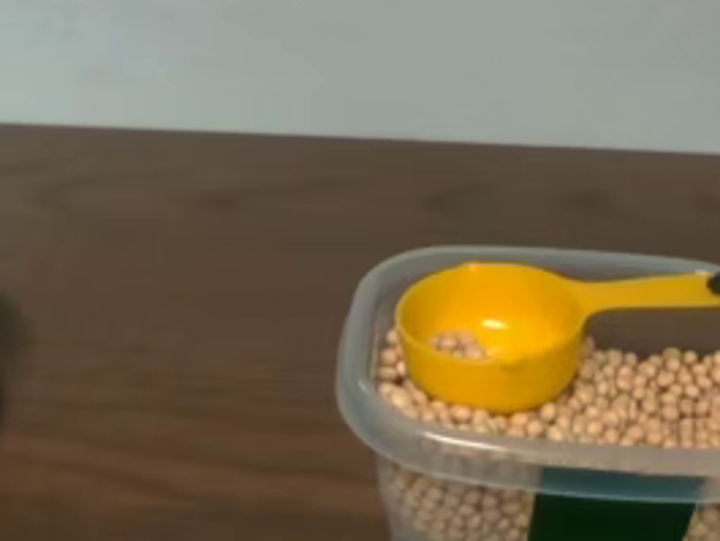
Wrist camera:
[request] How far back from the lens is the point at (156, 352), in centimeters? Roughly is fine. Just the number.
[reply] 40
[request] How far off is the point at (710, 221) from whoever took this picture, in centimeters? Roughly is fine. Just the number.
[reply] 52
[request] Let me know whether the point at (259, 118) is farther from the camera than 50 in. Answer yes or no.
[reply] No.
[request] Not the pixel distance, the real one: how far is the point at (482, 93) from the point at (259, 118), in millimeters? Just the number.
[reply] 154
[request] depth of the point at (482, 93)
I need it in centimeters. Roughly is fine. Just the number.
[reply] 59
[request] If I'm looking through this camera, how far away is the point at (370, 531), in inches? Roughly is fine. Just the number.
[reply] 12
